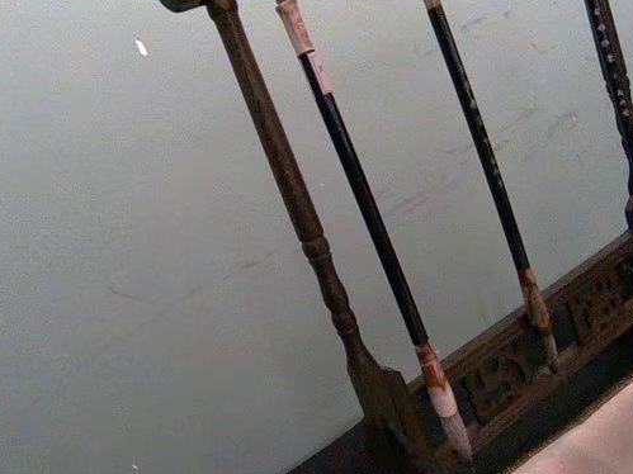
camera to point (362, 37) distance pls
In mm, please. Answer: About 409 millimetres.
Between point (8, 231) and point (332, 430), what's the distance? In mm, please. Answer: About 308 millimetres.
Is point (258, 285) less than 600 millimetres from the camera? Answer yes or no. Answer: Yes.
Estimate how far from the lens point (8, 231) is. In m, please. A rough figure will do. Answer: About 0.33 metres.
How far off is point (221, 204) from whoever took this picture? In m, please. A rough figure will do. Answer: About 0.38 metres.
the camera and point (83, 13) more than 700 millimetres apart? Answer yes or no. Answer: No.
